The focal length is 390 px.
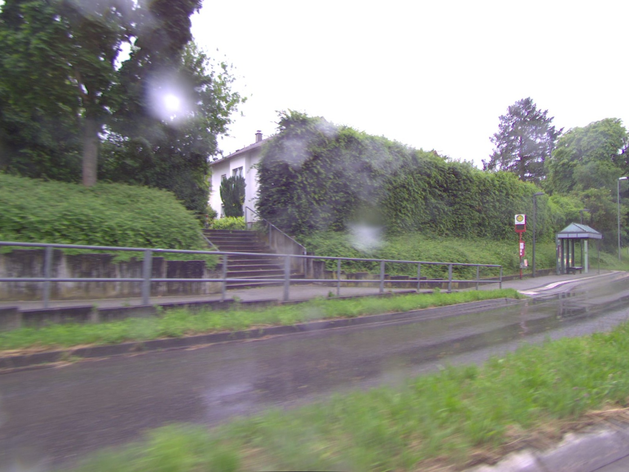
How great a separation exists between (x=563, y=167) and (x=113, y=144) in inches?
1917

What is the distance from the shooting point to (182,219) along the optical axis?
9.65m

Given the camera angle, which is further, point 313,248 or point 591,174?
point 591,174

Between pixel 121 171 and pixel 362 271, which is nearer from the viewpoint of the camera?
pixel 362 271

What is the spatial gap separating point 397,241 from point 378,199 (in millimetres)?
1867

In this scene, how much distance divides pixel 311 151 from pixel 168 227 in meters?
6.22

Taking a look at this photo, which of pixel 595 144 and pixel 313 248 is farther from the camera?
pixel 595 144

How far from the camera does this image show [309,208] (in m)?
14.0

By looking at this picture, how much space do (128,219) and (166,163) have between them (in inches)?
293

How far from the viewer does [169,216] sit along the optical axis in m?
9.44

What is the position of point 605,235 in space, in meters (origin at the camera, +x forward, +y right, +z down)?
(44.11, 32.27, -0.07)

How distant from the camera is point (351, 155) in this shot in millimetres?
14894

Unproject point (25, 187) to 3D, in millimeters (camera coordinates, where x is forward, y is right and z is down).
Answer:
(8492, -6497, -1036)

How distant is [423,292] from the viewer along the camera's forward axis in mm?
10666

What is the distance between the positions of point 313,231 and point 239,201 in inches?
767

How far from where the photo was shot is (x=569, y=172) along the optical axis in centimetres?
4377

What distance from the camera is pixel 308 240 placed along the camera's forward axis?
13.5 meters

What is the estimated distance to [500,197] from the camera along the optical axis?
24106 millimetres

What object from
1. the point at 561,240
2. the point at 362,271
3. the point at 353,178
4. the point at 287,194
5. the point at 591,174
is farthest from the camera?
the point at 591,174

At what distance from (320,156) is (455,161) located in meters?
10.1

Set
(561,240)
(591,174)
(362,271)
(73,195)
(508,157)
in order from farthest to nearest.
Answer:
(508,157), (591,174), (561,240), (362,271), (73,195)

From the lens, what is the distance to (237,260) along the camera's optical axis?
12.1 meters

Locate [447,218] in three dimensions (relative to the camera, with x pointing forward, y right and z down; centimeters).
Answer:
(2068, 700, -91)
